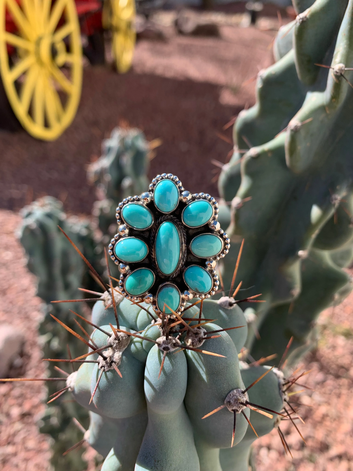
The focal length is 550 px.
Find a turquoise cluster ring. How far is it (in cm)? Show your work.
Location: (168, 245)
Edge pixels: (165, 313), (171, 174)
Size in pixels = sqrt((171 - 165)^2 + (313 - 174)^2) = 139 px
Actual size: about 4.6 cm
Distance = focal length * actual size / size in pixels = 550 * 4.6 / 139 = 18.2 cm
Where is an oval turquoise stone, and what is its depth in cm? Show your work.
Location: (167, 247)
Edge pixels: (167, 221), (167, 274)
Size in pixels = 274 - 221 = 53 px
Actual size: about 1.7 cm
Distance = focal length * actual size / size in pixels = 550 * 1.7 / 53 = 17.6 cm
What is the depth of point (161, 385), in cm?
16.7
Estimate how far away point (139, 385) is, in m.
0.178
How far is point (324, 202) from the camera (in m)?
0.247
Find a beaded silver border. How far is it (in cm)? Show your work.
Location: (208, 261)
Edge pixels: (169, 173), (169, 314)
Size in pixels = 314 - 173 = 141 px
Actual size: about 4.7 cm
Distance = focal length * actual size / size in pixels = 550 * 4.7 / 141 = 18.3 cm
